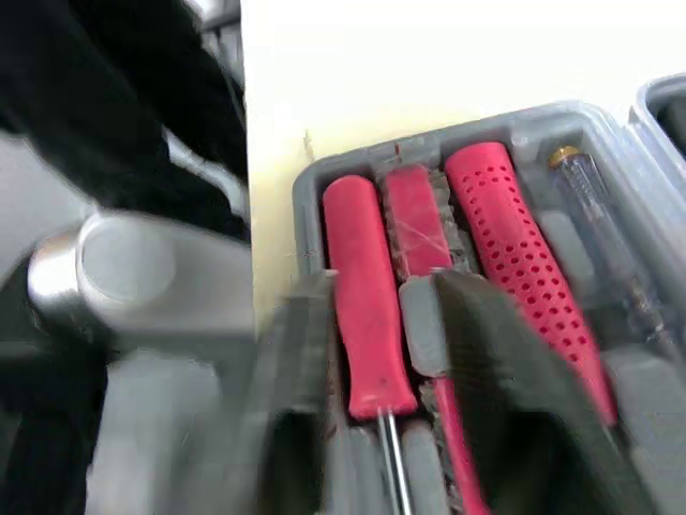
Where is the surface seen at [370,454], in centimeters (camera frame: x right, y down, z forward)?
(0.7, 5.5, 11.9)

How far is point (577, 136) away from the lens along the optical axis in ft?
0.501

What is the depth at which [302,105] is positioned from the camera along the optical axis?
0.714 feet

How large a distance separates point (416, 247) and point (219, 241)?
22.1cm

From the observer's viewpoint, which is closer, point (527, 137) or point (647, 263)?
point (647, 263)

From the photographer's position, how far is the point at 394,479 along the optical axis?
0.115 metres

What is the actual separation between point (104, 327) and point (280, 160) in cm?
16.4

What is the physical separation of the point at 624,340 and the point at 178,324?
25.5 centimetres

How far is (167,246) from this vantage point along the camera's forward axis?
11.49 inches

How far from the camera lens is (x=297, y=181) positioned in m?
0.165

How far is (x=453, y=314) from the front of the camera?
82 mm

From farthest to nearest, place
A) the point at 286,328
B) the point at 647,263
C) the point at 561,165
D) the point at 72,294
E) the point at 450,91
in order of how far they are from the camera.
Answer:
1. the point at 72,294
2. the point at 450,91
3. the point at 561,165
4. the point at 647,263
5. the point at 286,328

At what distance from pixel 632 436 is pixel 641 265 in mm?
52

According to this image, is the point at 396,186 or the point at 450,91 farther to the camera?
the point at 450,91

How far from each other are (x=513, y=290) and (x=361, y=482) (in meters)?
0.072

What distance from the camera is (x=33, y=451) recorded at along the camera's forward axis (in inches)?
7.90

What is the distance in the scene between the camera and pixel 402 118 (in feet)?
0.646

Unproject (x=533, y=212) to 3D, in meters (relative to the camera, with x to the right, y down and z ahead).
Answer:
(0.067, -0.017, 0.148)

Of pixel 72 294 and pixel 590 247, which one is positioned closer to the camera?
pixel 590 247

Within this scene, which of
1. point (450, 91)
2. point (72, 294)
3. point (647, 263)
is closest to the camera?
point (647, 263)

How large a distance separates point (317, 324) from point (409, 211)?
88 millimetres

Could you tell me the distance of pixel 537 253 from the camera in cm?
13.1

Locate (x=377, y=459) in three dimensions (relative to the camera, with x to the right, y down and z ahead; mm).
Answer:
(9, 56, 118)
